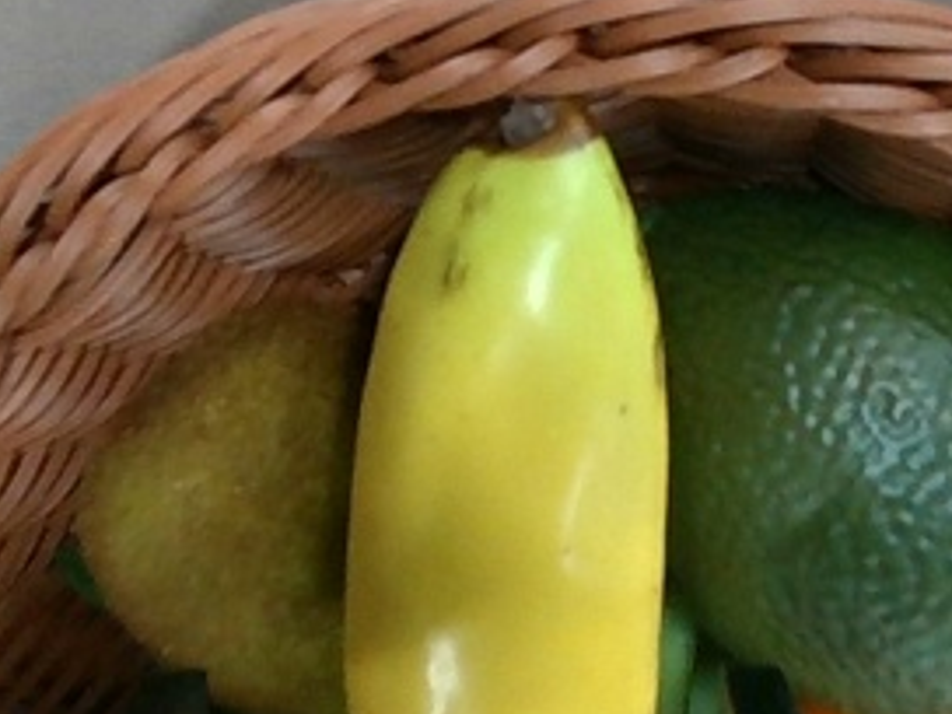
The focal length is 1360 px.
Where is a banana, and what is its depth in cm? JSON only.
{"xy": [509, 509], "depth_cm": 14.4}
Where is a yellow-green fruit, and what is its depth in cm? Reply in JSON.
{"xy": [211, 516], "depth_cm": 17.9}
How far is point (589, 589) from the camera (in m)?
0.146
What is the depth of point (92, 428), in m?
0.201
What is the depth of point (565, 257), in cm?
14.6
